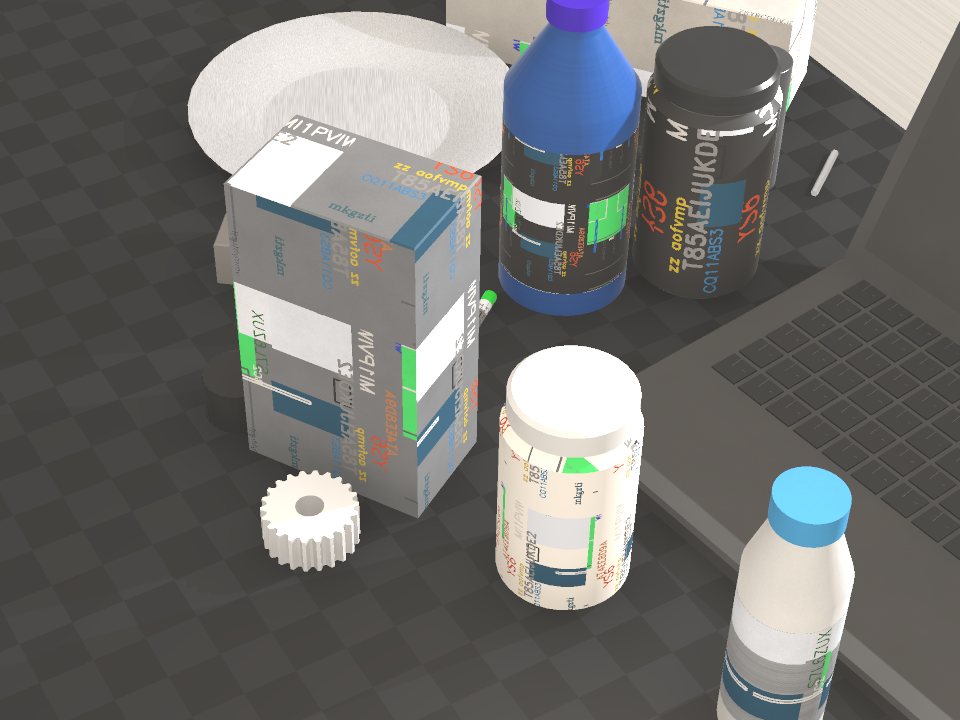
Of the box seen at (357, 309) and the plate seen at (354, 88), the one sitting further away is the plate.
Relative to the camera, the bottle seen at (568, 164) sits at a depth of 36.2 inches.
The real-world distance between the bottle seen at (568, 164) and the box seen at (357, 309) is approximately 6.5 inches.
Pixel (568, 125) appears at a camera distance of 35.6 inches.
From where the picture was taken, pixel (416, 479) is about 33.9 inches away.
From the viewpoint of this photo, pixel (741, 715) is 30.4 inches away.
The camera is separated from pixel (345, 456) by 34.5 inches.
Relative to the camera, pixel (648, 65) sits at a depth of 44.1 inches.
